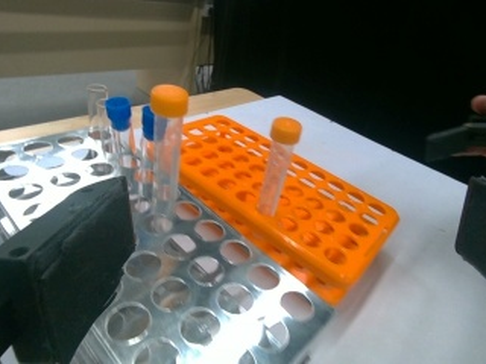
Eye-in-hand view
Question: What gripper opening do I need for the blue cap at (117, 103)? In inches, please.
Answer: Best guess: 0.6 inches.

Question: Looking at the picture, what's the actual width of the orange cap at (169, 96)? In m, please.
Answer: I'd put it at 0.019 metres.

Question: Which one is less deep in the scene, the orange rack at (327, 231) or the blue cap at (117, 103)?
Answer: The blue cap is nearer.

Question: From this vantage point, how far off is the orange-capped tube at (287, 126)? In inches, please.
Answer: Somewhere near 8.8 inches.

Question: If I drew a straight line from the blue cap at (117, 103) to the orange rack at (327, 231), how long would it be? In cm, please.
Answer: The distance is about 18.7 centimetres.

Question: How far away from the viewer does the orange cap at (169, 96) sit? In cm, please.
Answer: Estimated at 17.8 centimetres.

